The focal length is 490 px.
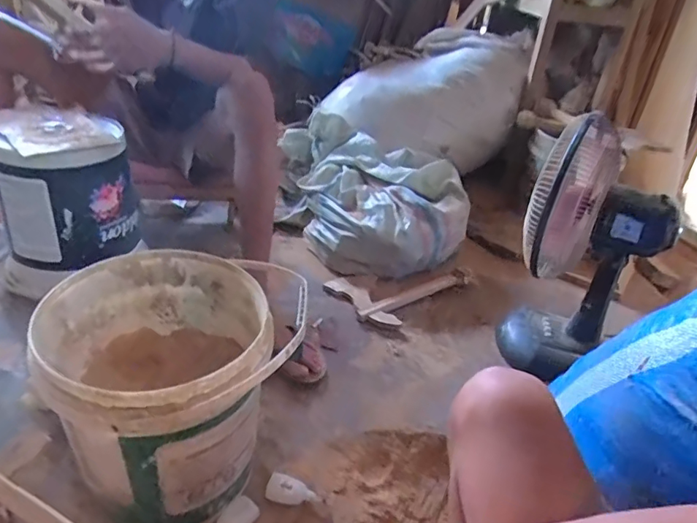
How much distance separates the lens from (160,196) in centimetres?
149.3

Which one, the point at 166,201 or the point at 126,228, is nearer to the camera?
the point at 126,228

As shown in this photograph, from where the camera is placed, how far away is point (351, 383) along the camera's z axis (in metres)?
1.050

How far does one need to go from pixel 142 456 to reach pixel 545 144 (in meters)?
1.331

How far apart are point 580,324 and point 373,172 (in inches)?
27.58

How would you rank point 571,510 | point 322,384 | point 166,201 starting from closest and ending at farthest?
point 571,510 < point 322,384 < point 166,201

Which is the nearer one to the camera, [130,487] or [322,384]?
[130,487]

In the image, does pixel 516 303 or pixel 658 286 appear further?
pixel 658 286

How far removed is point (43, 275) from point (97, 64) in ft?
1.699

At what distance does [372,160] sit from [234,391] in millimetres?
1027

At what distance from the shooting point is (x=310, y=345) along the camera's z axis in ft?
3.557

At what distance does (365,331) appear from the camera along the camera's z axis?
3.841 ft

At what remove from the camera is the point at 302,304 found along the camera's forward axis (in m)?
0.677

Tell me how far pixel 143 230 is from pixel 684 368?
1.415 metres

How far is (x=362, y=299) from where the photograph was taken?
1.263 meters

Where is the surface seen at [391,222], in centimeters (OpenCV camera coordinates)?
(11.4, -10.4, 131.4)

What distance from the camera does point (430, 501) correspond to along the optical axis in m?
0.870

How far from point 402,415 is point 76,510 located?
590 mm

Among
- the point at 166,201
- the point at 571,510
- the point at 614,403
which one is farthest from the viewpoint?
the point at 166,201

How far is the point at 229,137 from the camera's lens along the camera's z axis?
1025 millimetres

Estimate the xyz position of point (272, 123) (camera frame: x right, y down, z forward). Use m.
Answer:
(-0.161, -0.290, 1.038)

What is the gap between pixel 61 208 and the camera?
1.013 meters

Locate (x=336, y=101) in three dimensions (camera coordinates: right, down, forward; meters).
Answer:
(-0.042, -0.553, 1.697)
